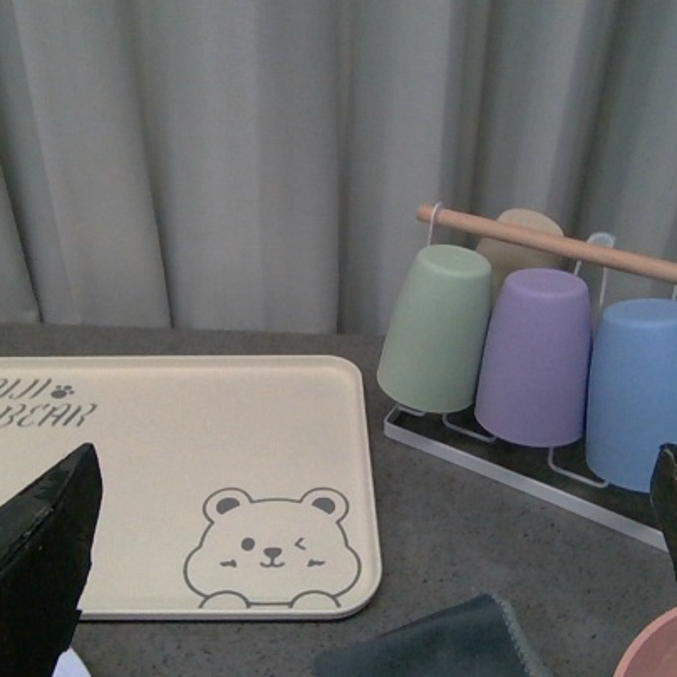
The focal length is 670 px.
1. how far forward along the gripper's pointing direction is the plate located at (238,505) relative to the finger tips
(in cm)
26.9
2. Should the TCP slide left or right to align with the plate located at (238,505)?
left
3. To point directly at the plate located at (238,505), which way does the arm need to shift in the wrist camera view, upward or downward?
down
